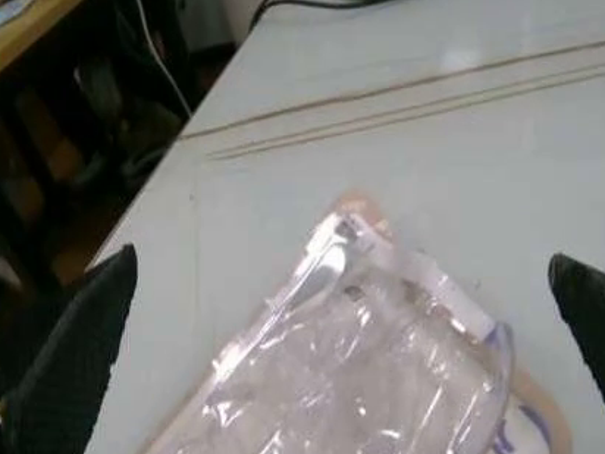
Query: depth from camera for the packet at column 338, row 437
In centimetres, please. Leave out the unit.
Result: 16.3
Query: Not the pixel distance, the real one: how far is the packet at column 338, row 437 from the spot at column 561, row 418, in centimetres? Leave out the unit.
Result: 7.1
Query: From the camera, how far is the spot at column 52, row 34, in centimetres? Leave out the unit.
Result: 107.7
